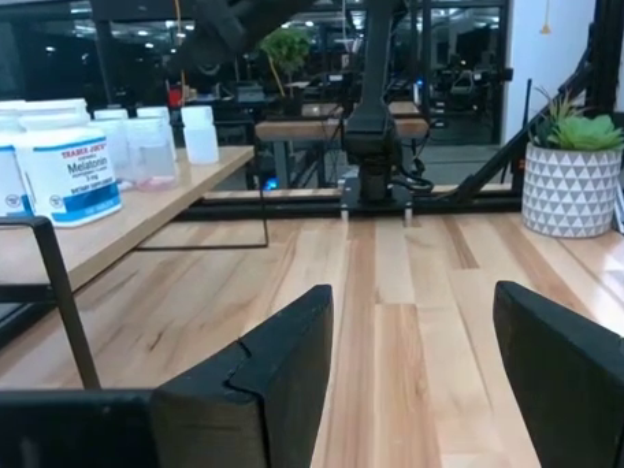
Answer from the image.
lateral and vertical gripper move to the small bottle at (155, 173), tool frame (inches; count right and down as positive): -8.2, 1.4
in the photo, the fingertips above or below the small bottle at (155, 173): below
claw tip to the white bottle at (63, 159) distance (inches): 11.2
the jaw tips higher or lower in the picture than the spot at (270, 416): higher
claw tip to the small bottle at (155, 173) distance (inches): 14.3
